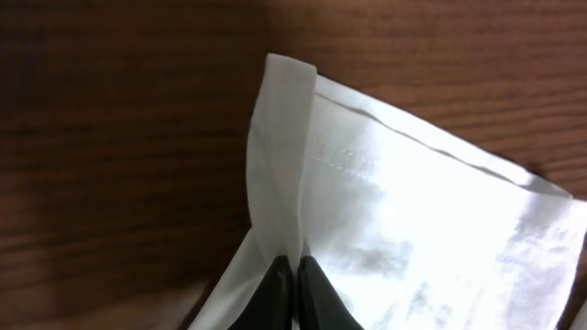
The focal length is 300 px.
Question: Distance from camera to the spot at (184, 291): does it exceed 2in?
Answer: Yes.

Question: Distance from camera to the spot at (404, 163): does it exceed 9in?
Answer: No.

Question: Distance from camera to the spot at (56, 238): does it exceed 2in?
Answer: Yes.

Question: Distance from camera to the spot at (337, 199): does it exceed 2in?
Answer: Yes.

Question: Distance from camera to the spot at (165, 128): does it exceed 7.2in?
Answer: No.

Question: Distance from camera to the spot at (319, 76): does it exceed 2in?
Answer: Yes.

